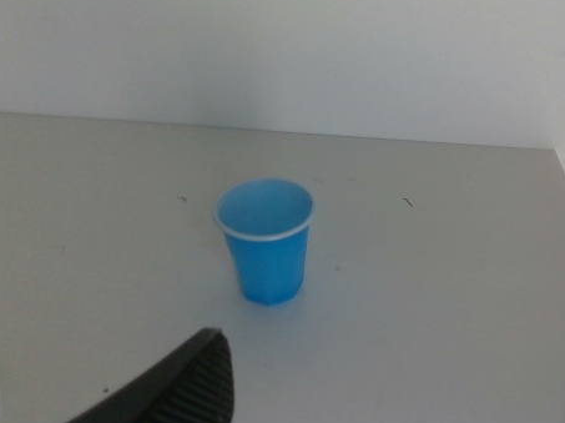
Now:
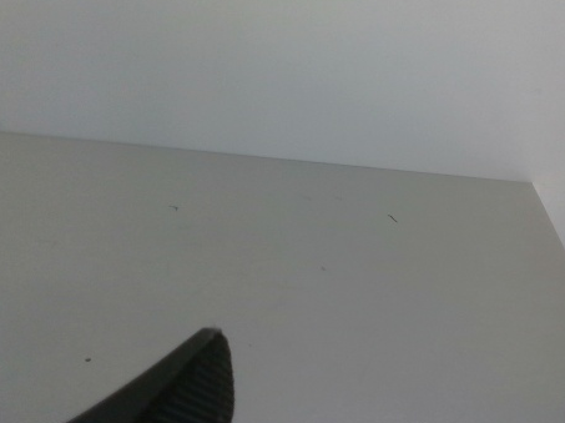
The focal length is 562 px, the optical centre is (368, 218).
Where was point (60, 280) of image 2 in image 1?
[72, 293]
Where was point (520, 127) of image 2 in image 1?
[543, 95]
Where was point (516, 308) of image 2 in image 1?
[539, 306]
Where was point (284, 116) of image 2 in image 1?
[291, 91]
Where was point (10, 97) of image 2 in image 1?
[4, 81]
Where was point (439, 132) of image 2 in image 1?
[455, 103]
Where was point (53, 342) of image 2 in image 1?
[70, 367]
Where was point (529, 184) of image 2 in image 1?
[551, 152]
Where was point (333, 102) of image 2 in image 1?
[342, 76]
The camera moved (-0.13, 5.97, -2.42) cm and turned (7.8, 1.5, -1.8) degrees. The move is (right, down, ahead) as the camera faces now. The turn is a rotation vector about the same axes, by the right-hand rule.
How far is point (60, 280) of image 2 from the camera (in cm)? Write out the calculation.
In image 1: (72, 293)
Lens distortion: small
Corrected for the turn = (72, 293) rotated by (-7.8, -1.5, 1.8) degrees = (41, 364)
Disparity in y = 364 - 280 = 84 px
Pixels from centre = 364 - 218 = 146 px
Depth = (focal length × move down - pixels from centre × move ahead) / disparity = (562 × 5.97 - 146 × (-2.42)) / 84 = (3355.14 - (-353.32)) / 84 = 3708.46 / 84 = 44.1 cm
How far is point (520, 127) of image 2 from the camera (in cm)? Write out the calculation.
In image 1: (543, 95)
Lens distortion: small
Corrected for the turn = (543, 95) rotated by (-7.8, -1.5, 1.8) degrees = (526, 179)
Disparity in y = 179 - 127 = 52 px
Pixels from centre = 179 - 218 = -39 px
Depth = (focal length × move down - pixels from centre × move ahead) / disparity = (562 × 5.97 - (-39) × (-2.42)) / 52 = (3355.14 - 94.38) / 52 = 3260.76 / 52 = 62.7 cm
